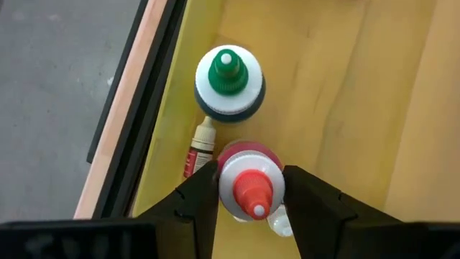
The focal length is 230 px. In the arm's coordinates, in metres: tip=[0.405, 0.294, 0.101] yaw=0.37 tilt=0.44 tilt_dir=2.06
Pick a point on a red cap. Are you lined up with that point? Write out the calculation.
Red cap: at (250, 188)
Spot straight below the gripper: (253, 172)
Offset right in the image ≈ -0.003 m
Offset up in the image ≈ -0.004 m
Image right, in the arm's axes = (cos(yaw), sin(yaw)) = (cos(0.37), sin(0.37)) = (0.932, 0.362)
Image up, in the arm's axes = (-sin(yaw), cos(yaw)) = (-0.362, 0.932)
Move = offset right × image right + offset up × image up = -0.003 × (0.932, 0.362) + (-0.004) × (-0.362, 0.932) = (-0.001, -0.005) m
Target = tip + move = (0.405, 0.294) + (-0.001, -0.005) = (0.404, 0.289) m
Distance to move = √((-0.001)² + (-0.005)²) = 0.005 m
Lined up (within 0.02 m)? 0.005 < 0.02, so yes
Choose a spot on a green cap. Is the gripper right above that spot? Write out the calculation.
Green cap: at (230, 79)
Spot straight below the gripper: (253, 172)
Offset right in the image ≈ -0.009 m
Offset up in the image ≈ 0.035 m
Image right, in the arm's axes = (cos(yaw), sin(yaw)) = (cos(0.37), sin(0.37)) = (0.932, 0.362)
Image up, in the arm's axes = (-sin(yaw), cos(yaw)) = (-0.362, 0.932)
Move = offset right × image right + offset up × image up = -0.009 × (0.932, 0.362) + 0.035 × (-0.362, 0.932) = (-0.021, 0.029) m
Target = tip + move = (0.405, 0.294) + (-0.021, 0.029) = (0.384, 0.323) m
Distance to move = √((-0.021)² + 0.029²) = 0.036 m
Lined up (within 0.02 m)? 0.036 ≥ 0.02, so no
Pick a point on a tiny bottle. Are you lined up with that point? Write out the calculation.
Tiny bottle: at (199, 147)
Spot straight below the gripper: (253, 172)
Offset right in the image ≈ -0.038 m
Offset up in the image ≈ 0.014 m
Image right, in the arm's axes = (cos(yaw), sin(yaw)) = (cos(0.37), sin(0.37)) = (0.932, 0.362)
Image up, in the arm's axes = (-sin(yaw), cos(yaw)) = (-0.362, 0.932)
Move = offset right × image right + offset up × image up = -0.038 × (0.932, 0.362) + 0.014 × (-0.362, 0.932) = (-0.040, -0.001) m
Target = tip + move = (0.405, 0.294) + (-0.040, -0.001) = (0.365, 0.293) m
Distance to move = √((-0.040)² + (-0.001)²) = 0.040 m
Lined up (within 0.02 m)? 0.040 ≥ 0.02, so no
